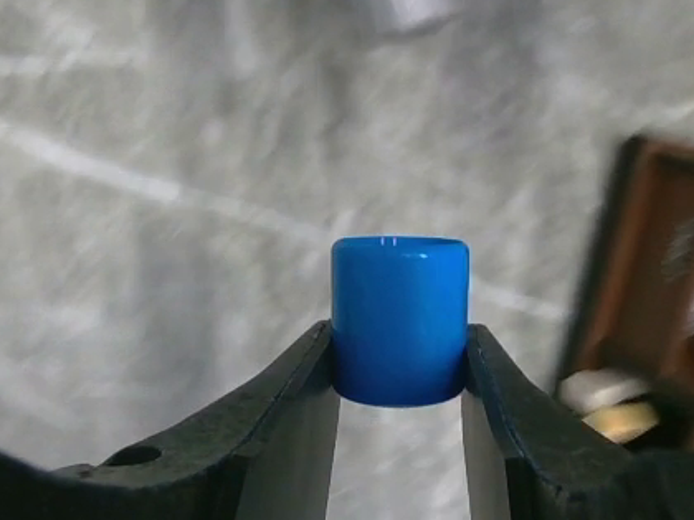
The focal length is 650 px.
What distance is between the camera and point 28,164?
210 millimetres

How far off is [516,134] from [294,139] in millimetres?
103

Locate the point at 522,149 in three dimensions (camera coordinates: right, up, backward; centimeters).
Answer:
(8.0, 5.0, -28.7)

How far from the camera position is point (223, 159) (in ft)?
0.767

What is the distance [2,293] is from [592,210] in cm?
25.6

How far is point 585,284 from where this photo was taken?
1.093ft

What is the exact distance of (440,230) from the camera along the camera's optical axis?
283 millimetres

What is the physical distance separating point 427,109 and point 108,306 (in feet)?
0.459

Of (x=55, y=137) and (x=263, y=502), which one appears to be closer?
(x=263, y=502)

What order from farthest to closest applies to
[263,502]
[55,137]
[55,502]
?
[55,137], [263,502], [55,502]

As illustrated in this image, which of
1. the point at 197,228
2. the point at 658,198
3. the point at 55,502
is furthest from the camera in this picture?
the point at 658,198

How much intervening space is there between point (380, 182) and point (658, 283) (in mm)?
147

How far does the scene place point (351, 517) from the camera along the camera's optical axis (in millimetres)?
316

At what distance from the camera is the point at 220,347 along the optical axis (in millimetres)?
257

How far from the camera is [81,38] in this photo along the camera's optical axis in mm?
205

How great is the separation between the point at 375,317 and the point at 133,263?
0.448ft

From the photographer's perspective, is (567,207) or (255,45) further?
(567,207)

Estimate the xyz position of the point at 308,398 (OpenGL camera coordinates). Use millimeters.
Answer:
(-6, -21, -98)

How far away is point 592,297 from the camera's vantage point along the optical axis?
33.1 centimetres

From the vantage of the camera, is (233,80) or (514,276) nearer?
(233,80)

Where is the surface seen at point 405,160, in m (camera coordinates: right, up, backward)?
(0.024, 0.040, -0.264)

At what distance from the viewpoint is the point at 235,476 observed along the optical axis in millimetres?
67

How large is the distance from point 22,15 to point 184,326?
11.3cm
